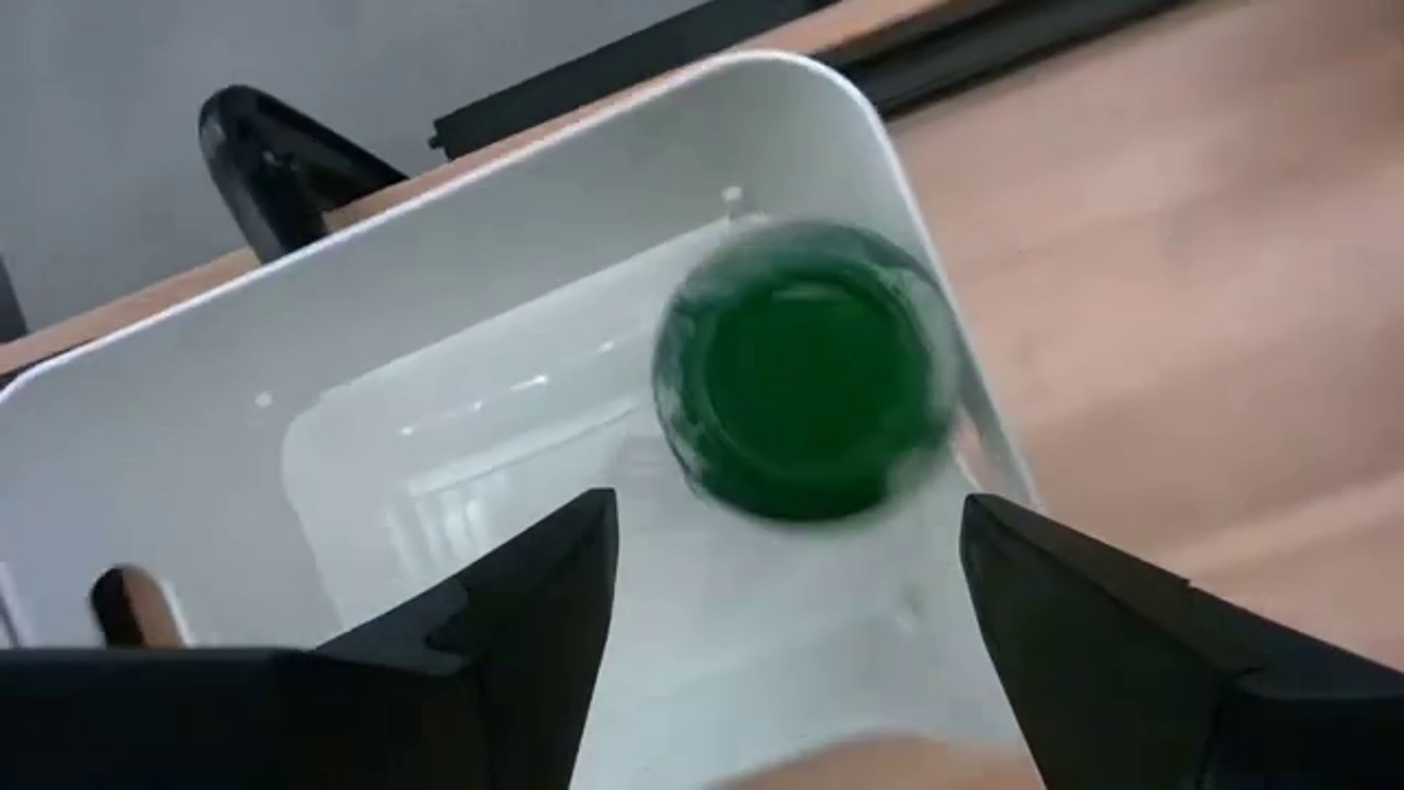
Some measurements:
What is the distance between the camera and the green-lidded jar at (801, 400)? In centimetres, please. 9.9 centimetres
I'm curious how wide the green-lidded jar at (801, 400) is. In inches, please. 1.8 inches
